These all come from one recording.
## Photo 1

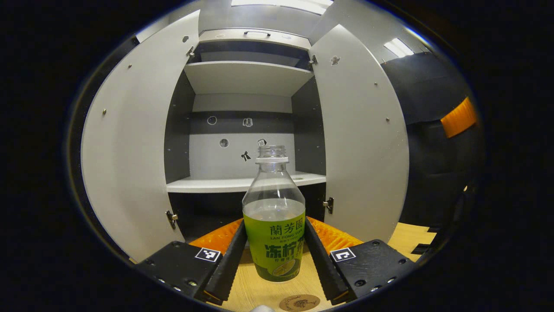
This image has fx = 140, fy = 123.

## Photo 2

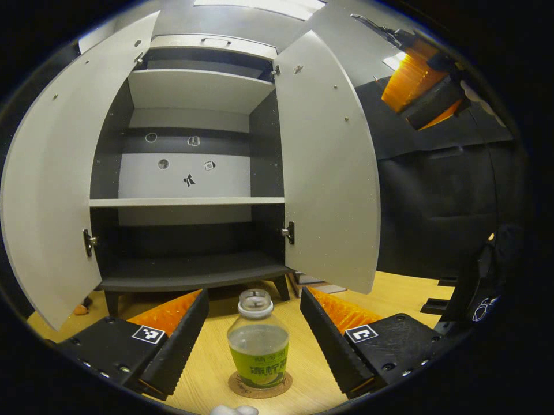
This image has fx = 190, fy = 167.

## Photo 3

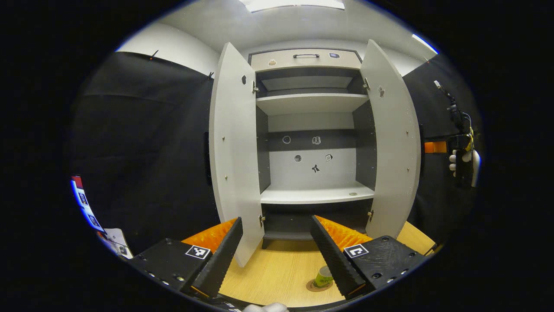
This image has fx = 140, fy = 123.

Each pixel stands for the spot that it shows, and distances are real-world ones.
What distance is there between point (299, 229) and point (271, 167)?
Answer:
39.1 centimetres
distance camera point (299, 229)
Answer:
54.5 centimetres
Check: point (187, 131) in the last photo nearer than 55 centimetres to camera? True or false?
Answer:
false
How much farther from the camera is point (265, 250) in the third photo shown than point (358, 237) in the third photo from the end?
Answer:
26.2 centimetres
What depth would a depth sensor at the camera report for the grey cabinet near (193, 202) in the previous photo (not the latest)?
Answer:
33.4 centimetres
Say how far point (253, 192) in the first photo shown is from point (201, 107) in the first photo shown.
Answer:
58.2 centimetres
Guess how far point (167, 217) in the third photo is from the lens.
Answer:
61.1 centimetres
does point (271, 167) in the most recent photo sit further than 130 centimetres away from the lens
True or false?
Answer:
false
